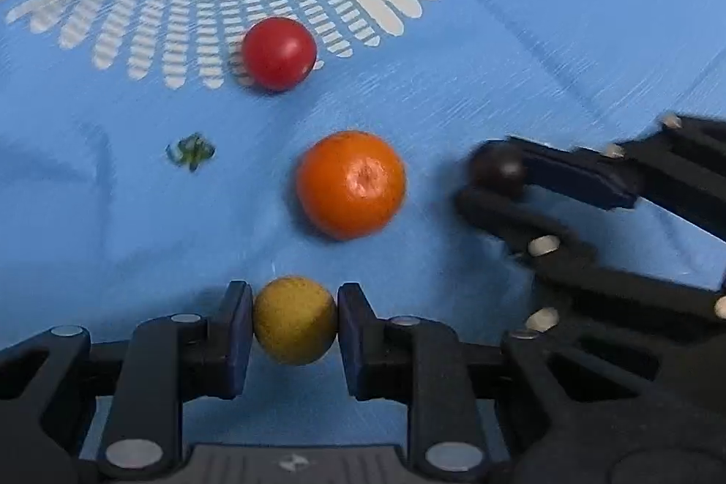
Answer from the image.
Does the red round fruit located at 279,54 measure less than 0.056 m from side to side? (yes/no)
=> Yes
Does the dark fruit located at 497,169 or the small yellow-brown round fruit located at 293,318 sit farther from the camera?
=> dark fruit
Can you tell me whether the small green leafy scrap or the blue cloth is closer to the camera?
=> small green leafy scrap
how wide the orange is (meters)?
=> 0.041
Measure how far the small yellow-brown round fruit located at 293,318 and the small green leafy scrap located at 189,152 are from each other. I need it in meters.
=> 0.110
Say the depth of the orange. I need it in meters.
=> 0.190
